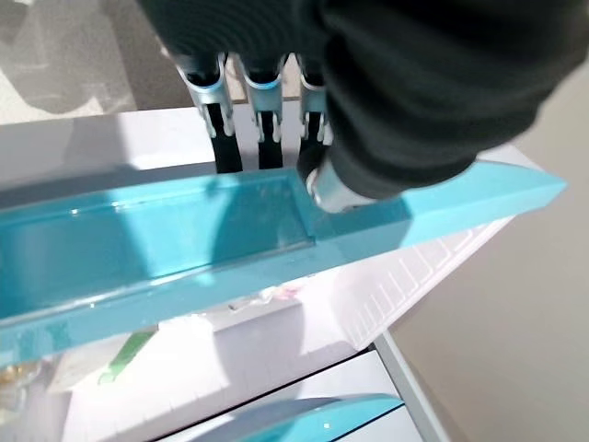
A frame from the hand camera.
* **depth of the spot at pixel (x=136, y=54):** 23.5 in
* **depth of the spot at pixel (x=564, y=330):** 17.5 in
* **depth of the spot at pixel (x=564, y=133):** 16.0 in
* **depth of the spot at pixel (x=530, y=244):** 18.6 in
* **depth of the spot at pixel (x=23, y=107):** 23.1 in
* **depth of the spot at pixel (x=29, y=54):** 21.1 in
